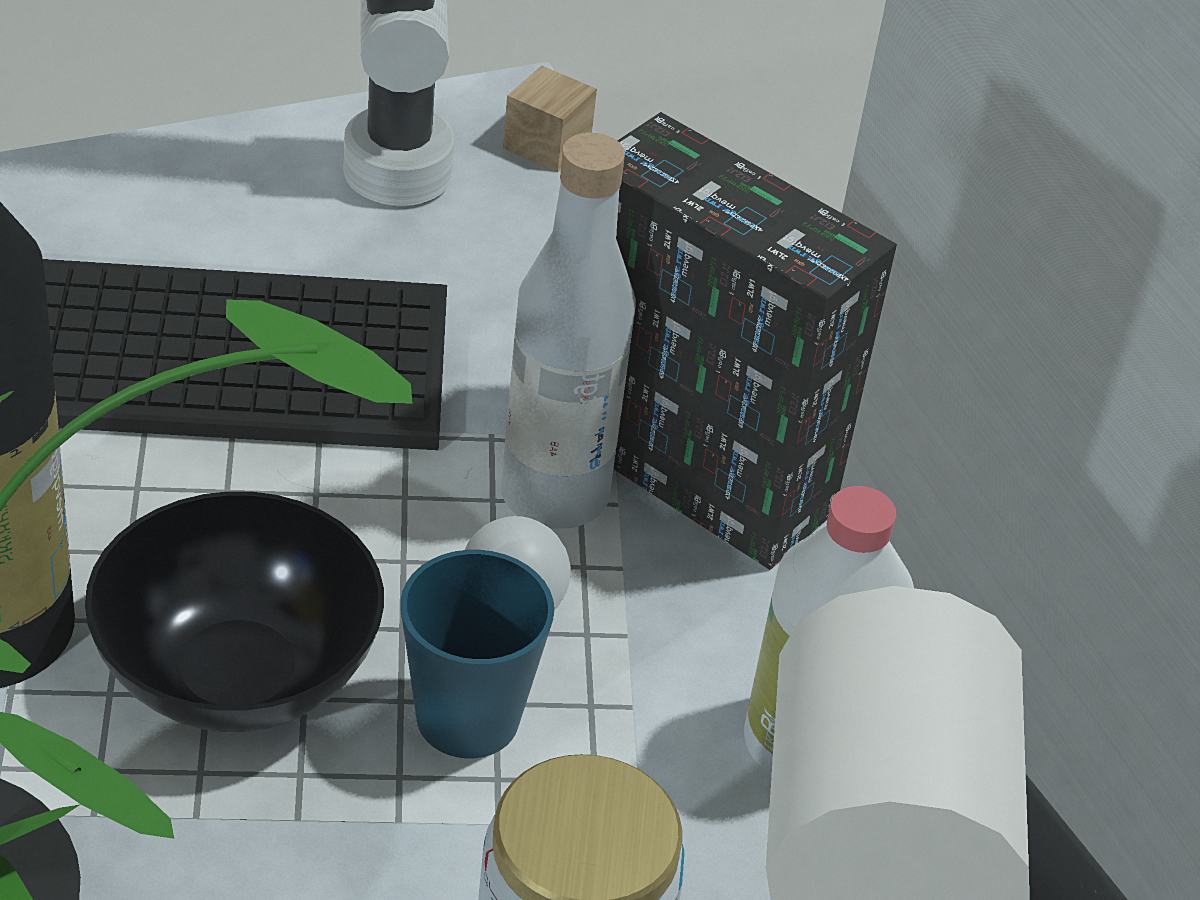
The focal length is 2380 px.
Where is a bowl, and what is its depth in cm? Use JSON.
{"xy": [234, 609], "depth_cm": 121.5}
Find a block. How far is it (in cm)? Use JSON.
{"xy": [547, 116], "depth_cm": 148.8}
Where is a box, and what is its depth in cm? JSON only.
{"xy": [741, 338], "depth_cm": 119.8}
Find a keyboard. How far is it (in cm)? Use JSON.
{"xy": [252, 401], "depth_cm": 131.3}
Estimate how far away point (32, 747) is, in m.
0.803
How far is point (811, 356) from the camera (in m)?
1.172
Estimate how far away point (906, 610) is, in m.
0.839
